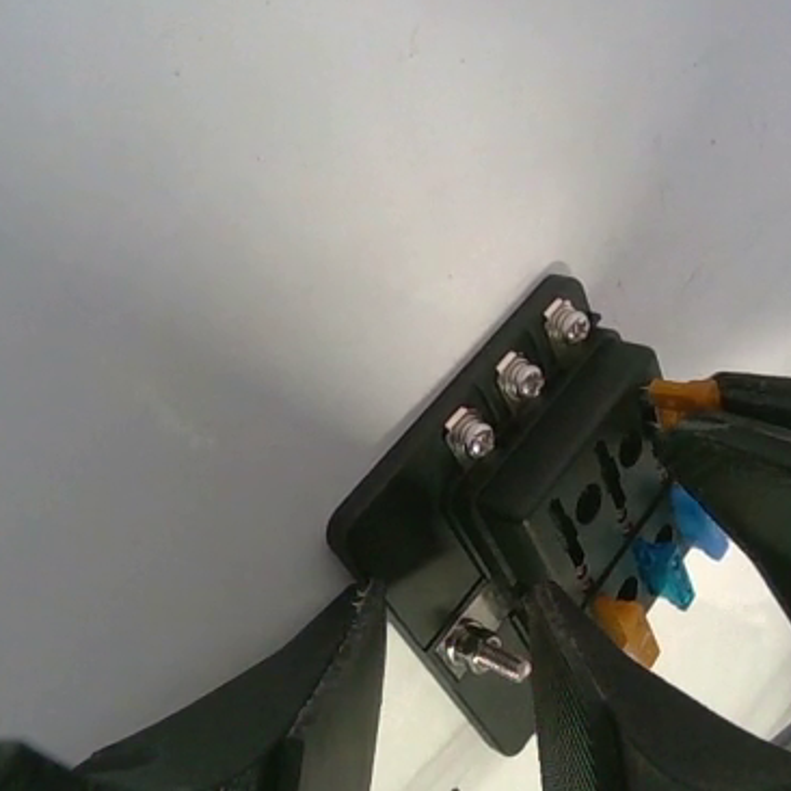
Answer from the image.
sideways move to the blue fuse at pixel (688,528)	Right: 5.5 centimeters
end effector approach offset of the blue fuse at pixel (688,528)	2.5 centimeters
